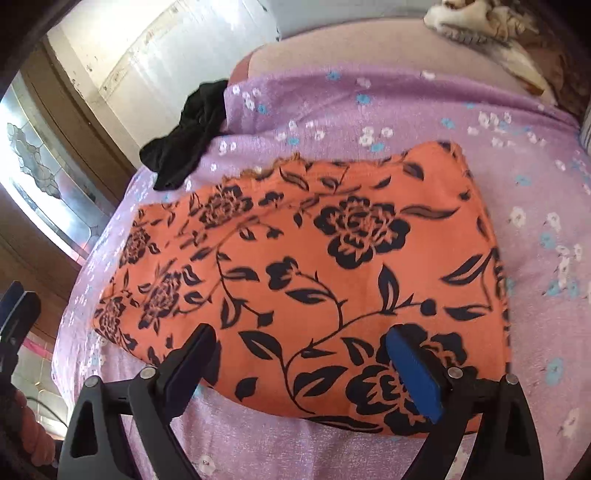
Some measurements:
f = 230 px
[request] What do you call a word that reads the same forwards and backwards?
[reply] It is called a palindrome.
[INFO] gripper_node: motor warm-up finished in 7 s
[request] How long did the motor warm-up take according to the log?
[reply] The motor warm-up took 7 s.
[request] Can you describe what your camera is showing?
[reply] My gripper is over an orange cloth item with a black floral pattern, lying on a purple flowered sheet with a small black cloth nearby.
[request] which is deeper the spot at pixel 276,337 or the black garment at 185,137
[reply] The black garment at 185,137
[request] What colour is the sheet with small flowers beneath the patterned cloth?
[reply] Light purple
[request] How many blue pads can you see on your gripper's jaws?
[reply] I can see one blue pad.
